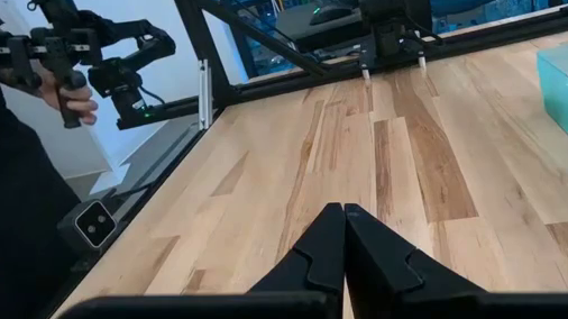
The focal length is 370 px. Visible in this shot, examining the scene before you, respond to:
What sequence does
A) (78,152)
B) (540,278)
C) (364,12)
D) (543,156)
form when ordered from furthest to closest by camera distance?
(78,152), (364,12), (543,156), (540,278)

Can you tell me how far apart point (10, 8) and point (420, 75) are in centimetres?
254.0

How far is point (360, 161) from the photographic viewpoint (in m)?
0.416

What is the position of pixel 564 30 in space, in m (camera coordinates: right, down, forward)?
(0.509, -0.234, 0.617)

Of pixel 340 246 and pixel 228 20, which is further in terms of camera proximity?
pixel 228 20

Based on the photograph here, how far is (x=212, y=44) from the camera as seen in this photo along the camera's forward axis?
0.740 m

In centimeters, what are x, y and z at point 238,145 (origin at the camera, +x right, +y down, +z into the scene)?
(-6.9, -2.2, 56.9)

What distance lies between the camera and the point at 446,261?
10.32 inches

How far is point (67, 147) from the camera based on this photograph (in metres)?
2.620

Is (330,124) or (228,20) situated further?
(228,20)

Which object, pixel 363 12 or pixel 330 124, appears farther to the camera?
pixel 363 12

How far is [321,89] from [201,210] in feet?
1.200

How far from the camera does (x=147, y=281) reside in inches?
13.79

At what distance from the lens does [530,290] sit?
8.74 inches

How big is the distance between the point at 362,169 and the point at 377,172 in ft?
0.070

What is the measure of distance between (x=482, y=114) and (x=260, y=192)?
0.281m

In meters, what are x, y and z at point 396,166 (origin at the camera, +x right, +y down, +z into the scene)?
(0.121, 0.008, 0.382)

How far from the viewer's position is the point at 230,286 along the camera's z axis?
0.309 meters

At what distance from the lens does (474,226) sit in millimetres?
281

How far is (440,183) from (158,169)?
0.447 meters

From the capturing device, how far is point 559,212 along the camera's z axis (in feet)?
0.868

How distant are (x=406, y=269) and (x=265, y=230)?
0.992 ft

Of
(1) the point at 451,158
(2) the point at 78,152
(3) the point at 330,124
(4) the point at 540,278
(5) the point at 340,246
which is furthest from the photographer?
(2) the point at 78,152
